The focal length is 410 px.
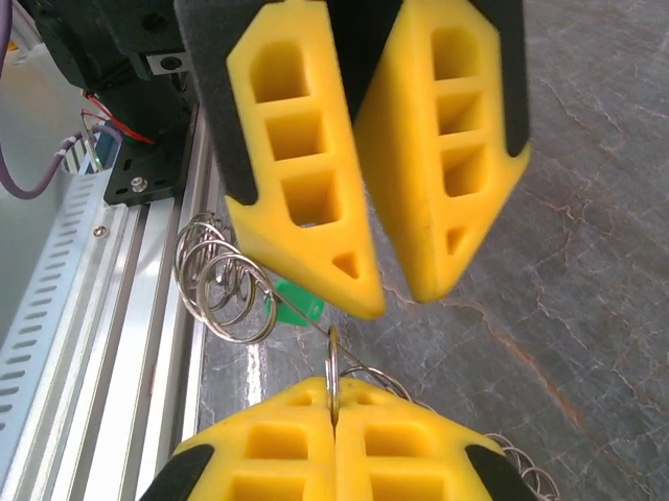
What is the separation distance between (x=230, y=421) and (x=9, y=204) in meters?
0.44

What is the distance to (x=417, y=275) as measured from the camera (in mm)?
95

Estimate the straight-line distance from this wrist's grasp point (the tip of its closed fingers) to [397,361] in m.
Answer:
0.14

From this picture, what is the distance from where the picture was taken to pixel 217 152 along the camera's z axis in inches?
2.85

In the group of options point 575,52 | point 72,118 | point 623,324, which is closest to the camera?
point 623,324

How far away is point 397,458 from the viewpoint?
61 mm

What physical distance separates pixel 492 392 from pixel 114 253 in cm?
28.4

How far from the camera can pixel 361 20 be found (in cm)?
9.8

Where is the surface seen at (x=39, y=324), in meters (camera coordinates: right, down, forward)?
(-0.213, 0.055, 0.288)

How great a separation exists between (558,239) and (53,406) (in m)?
0.33

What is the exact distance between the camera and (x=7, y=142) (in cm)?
45.2

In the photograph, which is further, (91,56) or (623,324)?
(91,56)

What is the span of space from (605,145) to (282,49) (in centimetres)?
29.6

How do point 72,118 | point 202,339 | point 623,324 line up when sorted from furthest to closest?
point 72,118, point 202,339, point 623,324

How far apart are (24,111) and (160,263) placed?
14.02 inches

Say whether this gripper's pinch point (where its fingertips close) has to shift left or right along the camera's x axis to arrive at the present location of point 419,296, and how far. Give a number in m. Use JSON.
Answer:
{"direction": "right", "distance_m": 0.019}

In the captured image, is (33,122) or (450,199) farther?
(33,122)

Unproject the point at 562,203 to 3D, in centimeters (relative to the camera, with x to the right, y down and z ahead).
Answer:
(14.7, -2.9, 26.7)

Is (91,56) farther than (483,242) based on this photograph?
Yes

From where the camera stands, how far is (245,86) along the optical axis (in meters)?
0.07

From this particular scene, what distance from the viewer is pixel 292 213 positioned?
89 mm

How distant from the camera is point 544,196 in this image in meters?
0.27

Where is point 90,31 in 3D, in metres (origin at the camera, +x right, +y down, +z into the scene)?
(-0.175, -0.152, 0.285)

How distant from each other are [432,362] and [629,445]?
0.09 m

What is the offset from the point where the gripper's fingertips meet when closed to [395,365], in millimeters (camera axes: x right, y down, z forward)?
(31, 30, 130)

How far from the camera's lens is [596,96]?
0.32 metres

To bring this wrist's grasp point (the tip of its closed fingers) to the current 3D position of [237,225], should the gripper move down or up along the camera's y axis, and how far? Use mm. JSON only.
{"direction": "up", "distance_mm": 39}
